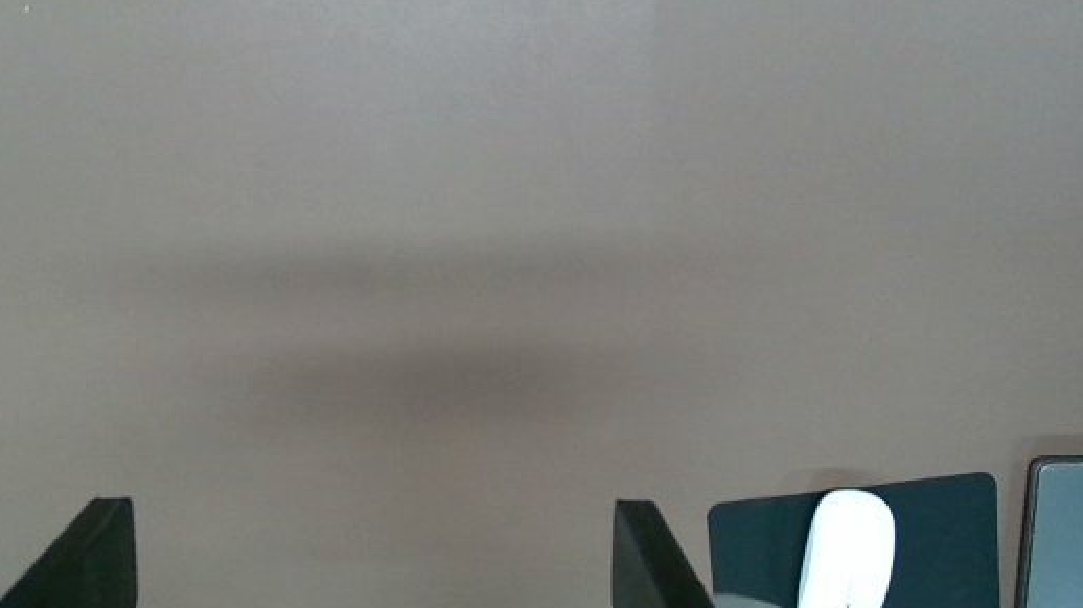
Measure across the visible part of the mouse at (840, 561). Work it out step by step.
Actual span ≈ 5.8 cm
Opposite edges: (806, 556), (890, 570)
Span in the image = √((890 - 806)² + (570 - 556)²) = 85 px
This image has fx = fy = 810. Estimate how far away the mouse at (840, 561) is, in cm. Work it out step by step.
Depth = focal length × actual span / span in the image = 810 × 5.8 / 85 = 55.3 cm
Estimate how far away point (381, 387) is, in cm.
57.4
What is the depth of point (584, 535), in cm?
58.9
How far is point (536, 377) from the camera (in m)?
0.57
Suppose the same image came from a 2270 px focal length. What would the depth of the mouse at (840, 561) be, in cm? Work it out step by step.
Depth = focal length × actual span / span in the image = 2270 × 5.8 / 85 = 154.9 cm
